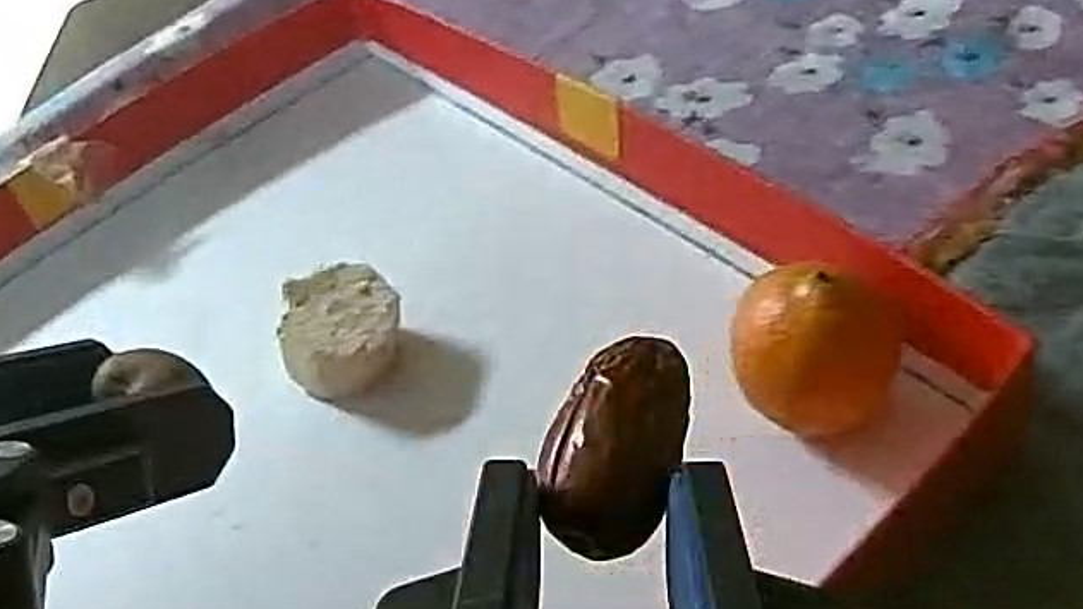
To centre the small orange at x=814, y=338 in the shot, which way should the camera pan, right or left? right
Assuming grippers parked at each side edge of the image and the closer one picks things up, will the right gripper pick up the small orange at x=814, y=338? yes
